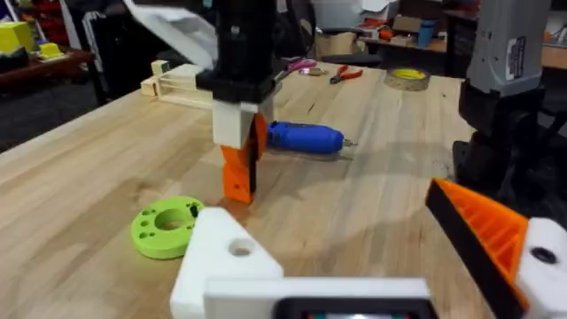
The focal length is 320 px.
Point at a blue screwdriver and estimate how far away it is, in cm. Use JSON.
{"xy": [314, 138], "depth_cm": 51.2}
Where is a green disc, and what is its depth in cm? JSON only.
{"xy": [164, 222], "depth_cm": 38.9}
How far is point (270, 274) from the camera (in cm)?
12.7
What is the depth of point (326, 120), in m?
0.644
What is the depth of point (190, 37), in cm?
31.3
